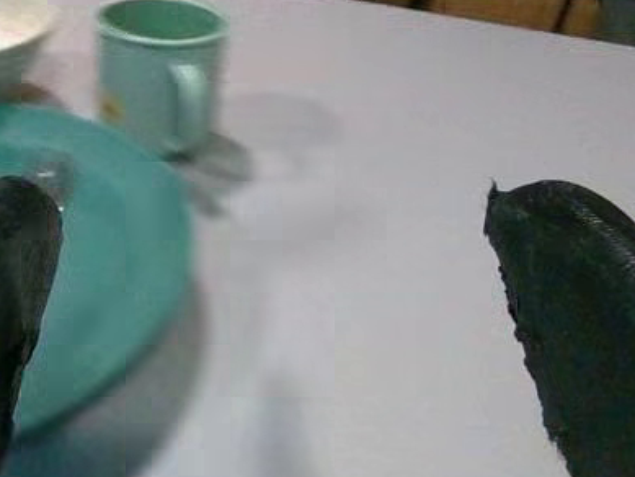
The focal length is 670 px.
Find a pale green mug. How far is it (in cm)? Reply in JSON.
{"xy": [164, 74], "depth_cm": 36.2}
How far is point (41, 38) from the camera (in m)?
0.381
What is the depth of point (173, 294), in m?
0.254
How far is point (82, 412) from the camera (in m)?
0.238
